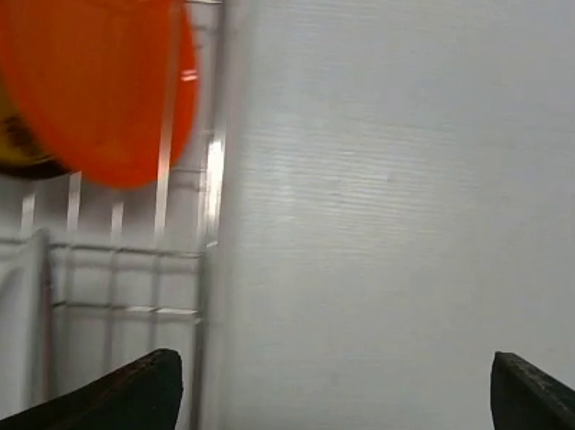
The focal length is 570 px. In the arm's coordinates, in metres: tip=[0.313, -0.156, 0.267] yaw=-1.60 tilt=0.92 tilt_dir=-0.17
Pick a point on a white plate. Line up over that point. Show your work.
White plate: pixel (6, 377)
Going straight down, the gripper lands at: (282, 333)
Error right in the image ≈ -0.104 m
Error up in the image ≈ -0.009 m
Image right, in the arm's axes = (cos(yaw), sin(yaw)) = (cos(-1.60), sin(-1.60)) = (-0.029, -1.000)
Image up, in the arm's axes = (-sin(yaw), cos(yaw)) = (1.000, -0.029)
Move = error right · image right + error up · image up = -0.104 · (-0.029, -1.000) + (-0.009) · (1.000, -0.029) = (-0.006, 0.104) m
New position = tip + move = (0.313, -0.156) + (-0.006, 0.104) = (0.307, -0.052) m
Length of the move = √((-0.006)² + 0.104²) = 0.104 m
Already lined up (within 0.02 m)? 0.104 ≥ 0.02, so no
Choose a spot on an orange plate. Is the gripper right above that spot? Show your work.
Orange plate: pixel (82, 23)
Going straight down, the gripper lands at: (282, 333)
Error right in the image ≈ -0.109 m
Error up in the image ≈ 0.162 m
Image right, in the arm's axes = (cos(yaw), sin(yaw)) = (cos(-1.60), sin(-1.60)) = (-0.029, -1.000)
Image up, in the arm's axes = (-sin(yaw), cos(yaw)) = (1.000, -0.029)
Move = error right · image right + error up · image up = -0.109 · (-0.029, -1.000) + 0.162 · (1.000, -0.029) = (0.165, 0.104) m
New position = tip + move = (0.313, -0.156) + (0.165, 0.104) = (0.478, -0.052) m
Length of the move = √(0.165² + 0.104²) = 0.195 m
Lined up (within 0.02 m)? 0.195 ≥ 0.02, so no
